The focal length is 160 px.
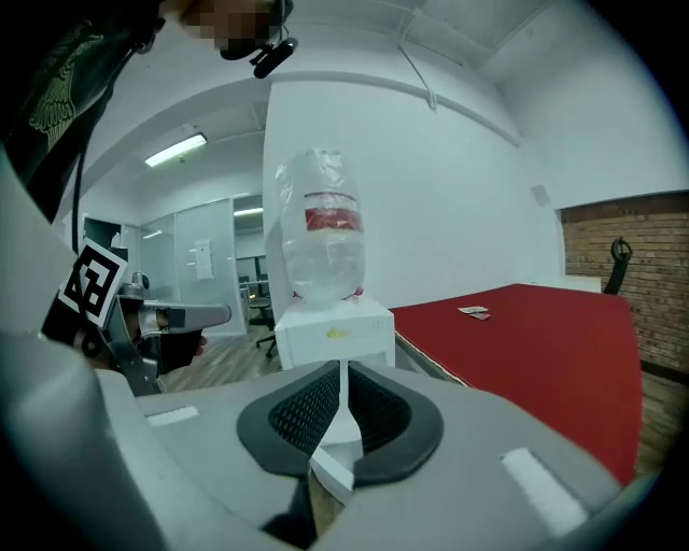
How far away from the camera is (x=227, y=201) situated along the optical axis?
6.953 ft

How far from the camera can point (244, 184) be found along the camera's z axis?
78.43 inches

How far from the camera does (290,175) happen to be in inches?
14.75

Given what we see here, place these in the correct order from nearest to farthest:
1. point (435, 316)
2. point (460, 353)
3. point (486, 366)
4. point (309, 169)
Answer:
point (486, 366) < point (460, 353) < point (309, 169) < point (435, 316)

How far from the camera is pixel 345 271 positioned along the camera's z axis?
0.425m

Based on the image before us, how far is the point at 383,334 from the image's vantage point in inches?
15.24

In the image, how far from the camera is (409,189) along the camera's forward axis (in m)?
0.683

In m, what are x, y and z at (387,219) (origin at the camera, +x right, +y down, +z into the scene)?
(0.182, -0.262, 0.680)

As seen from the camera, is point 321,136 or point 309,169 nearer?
point 309,169

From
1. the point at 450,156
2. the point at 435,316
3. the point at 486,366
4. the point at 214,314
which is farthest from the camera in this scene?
the point at 450,156

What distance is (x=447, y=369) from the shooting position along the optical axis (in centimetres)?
26.3

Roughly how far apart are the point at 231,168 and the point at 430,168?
2.756m

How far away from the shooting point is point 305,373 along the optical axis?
87 mm

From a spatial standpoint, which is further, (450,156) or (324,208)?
(450,156)

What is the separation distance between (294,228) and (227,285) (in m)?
2.571

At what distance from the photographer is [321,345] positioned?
363 millimetres

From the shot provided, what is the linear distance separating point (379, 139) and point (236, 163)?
8.270 ft

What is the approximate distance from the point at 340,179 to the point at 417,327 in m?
0.498

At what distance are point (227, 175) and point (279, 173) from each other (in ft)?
8.458

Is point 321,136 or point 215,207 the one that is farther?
point 215,207

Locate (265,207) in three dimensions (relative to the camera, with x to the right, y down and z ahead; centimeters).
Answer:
(-32.6, -28.9, 59.0)

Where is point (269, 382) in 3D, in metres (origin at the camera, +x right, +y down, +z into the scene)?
(-0.041, 0.056, 0.074)

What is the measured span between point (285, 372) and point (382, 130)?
0.991 meters
